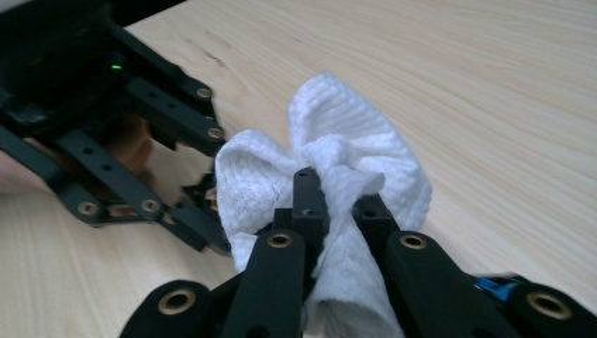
Comparing how far the bunched white wipe seen at (331, 162) and the spot at (534, 237) are from the camera, the nearer is the bunched white wipe seen at (331, 162).
Of the pair the spot at (282, 240) and the spot at (451, 130), the one farther out is the spot at (451, 130).
Out of the spot at (545, 103) and the spot at (393, 58), closest to the camera is the spot at (545, 103).
The spot at (344, 252) has a depth from the camera of 3 in.
The distance between the lens and the spot at (572, 254) is 6 in.
